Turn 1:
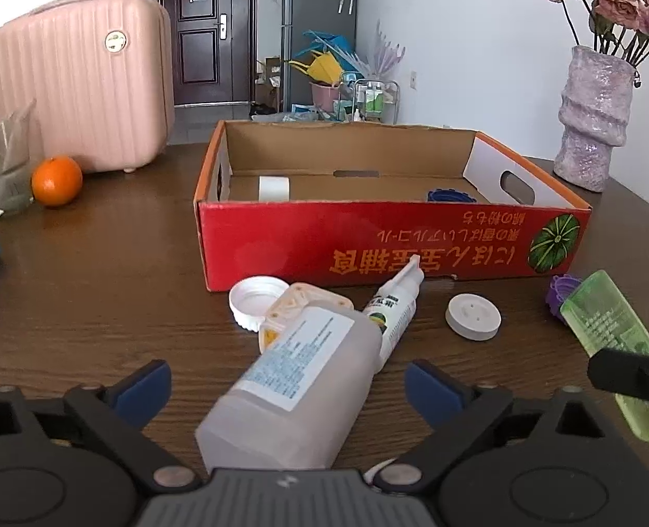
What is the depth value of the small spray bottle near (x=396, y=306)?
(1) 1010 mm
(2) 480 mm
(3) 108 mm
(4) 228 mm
4

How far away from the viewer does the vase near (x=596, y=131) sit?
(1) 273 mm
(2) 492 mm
2

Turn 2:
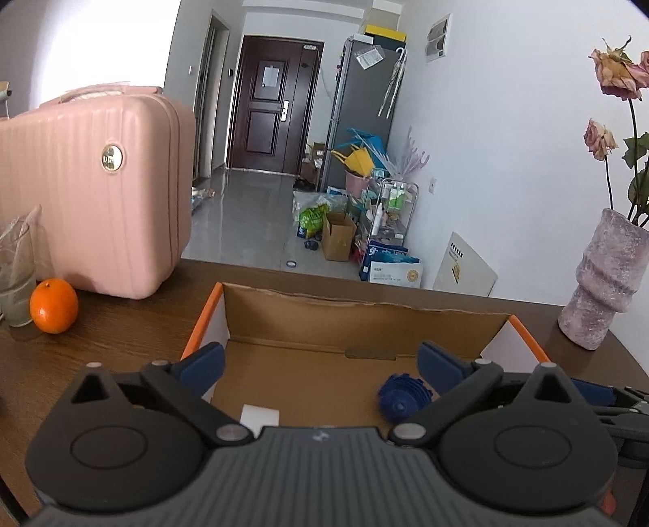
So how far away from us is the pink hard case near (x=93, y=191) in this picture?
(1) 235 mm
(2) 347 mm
1

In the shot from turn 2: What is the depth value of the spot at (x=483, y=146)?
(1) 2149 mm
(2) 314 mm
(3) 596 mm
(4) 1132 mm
4

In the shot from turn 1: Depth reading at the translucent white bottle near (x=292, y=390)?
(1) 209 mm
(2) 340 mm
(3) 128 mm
3

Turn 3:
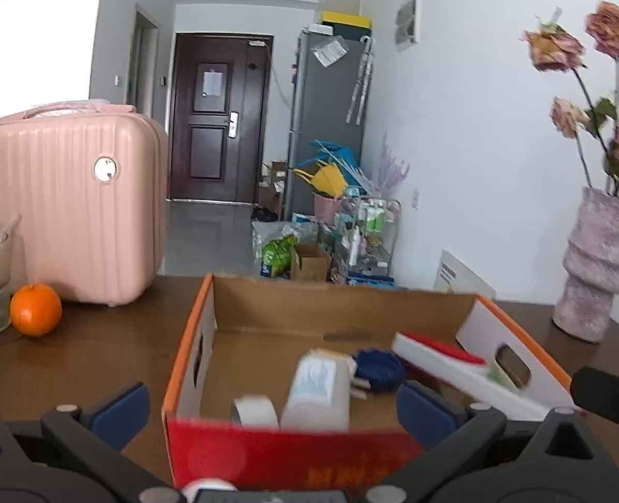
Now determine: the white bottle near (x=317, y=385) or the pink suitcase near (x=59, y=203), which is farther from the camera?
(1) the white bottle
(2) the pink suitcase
2

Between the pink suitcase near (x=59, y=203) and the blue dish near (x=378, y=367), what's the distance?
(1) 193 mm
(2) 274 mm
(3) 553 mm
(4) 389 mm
4

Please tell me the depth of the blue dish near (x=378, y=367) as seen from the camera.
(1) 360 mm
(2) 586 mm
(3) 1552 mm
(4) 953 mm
1

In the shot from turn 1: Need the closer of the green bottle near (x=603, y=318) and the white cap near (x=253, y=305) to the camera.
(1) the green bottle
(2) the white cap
1

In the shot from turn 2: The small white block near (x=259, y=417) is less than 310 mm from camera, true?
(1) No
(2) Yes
2

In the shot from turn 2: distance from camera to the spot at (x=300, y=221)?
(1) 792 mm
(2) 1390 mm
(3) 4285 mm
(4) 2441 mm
4

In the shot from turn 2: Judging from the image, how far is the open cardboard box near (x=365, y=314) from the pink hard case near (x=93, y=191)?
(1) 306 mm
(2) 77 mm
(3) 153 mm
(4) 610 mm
1

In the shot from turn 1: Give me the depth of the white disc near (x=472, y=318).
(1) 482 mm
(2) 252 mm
2

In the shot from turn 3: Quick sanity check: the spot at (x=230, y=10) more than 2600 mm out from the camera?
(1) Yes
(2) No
1

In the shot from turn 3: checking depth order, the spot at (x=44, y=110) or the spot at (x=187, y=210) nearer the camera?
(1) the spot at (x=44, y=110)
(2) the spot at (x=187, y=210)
1

